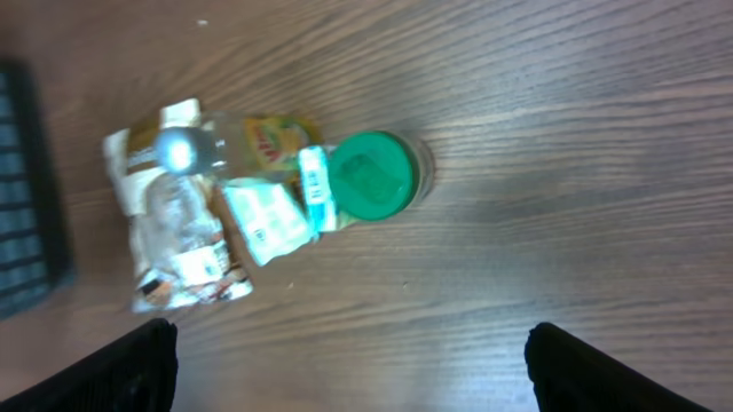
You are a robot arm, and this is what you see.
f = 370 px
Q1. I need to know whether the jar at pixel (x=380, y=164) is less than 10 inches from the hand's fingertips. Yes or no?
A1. Yes

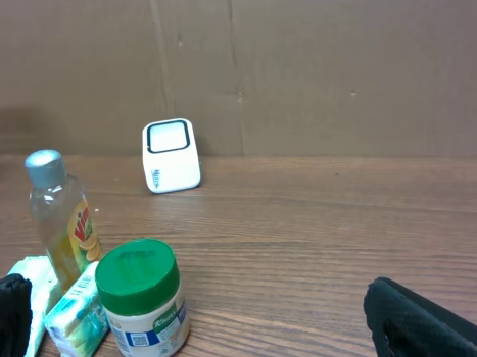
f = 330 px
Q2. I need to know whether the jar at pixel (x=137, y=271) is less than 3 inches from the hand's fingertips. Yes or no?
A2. No

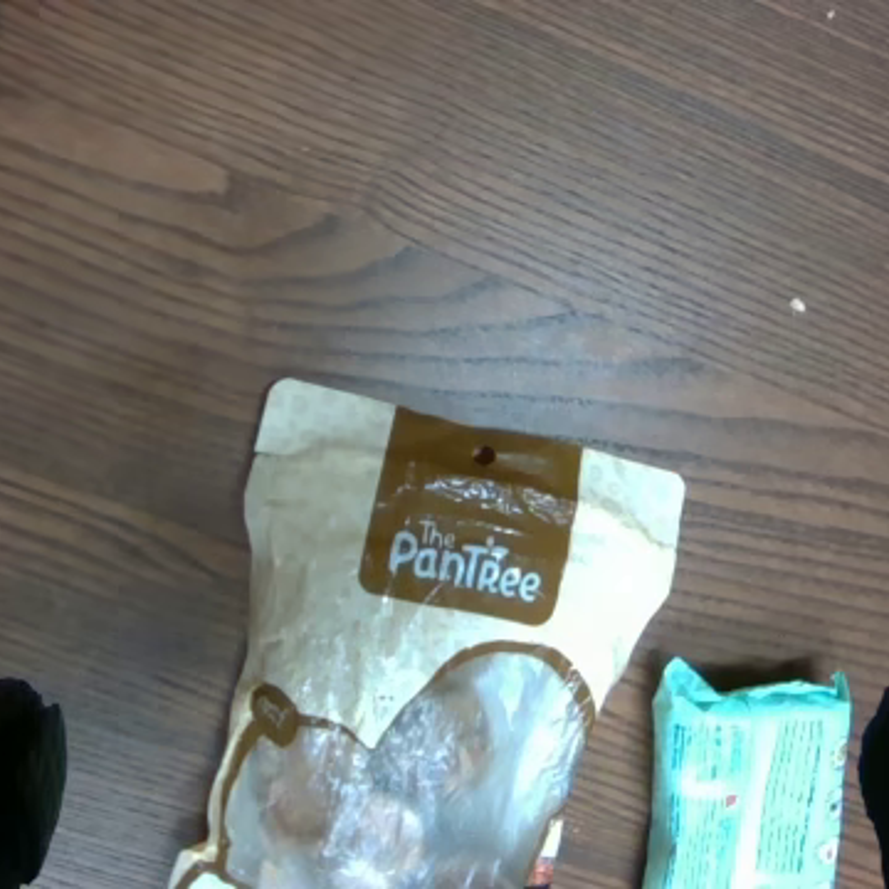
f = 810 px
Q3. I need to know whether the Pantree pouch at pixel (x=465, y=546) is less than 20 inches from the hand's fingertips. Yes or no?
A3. Yes

